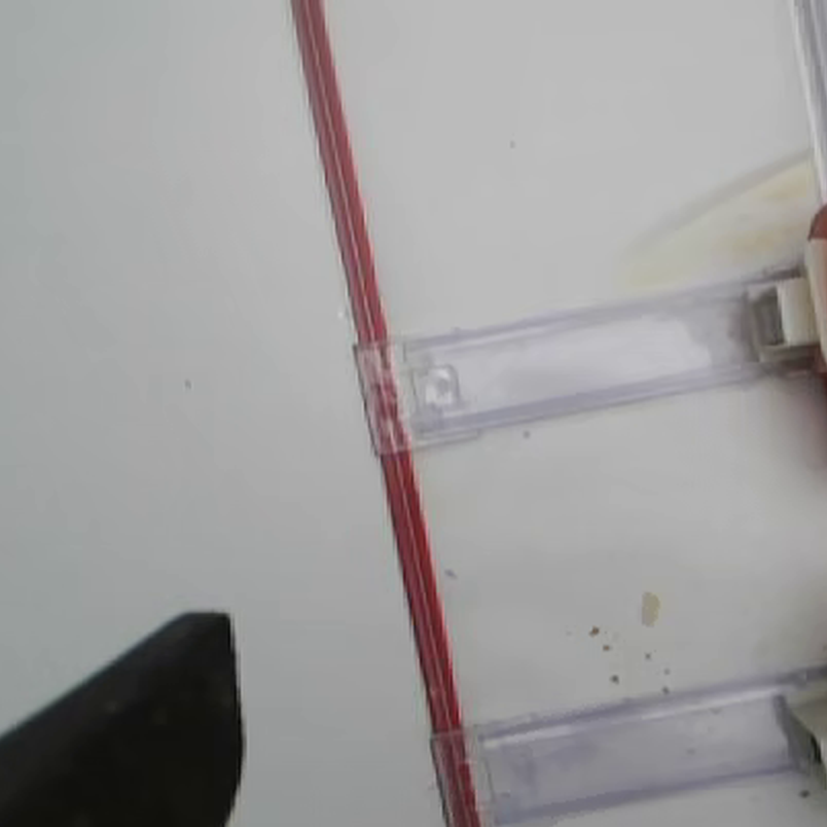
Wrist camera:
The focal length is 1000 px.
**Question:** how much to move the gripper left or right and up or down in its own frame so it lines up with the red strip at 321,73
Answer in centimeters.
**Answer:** 7.4 centimeters to the left and 6.3 centimeters up

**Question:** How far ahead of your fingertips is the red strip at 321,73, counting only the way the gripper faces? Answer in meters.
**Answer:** 0.263 meters

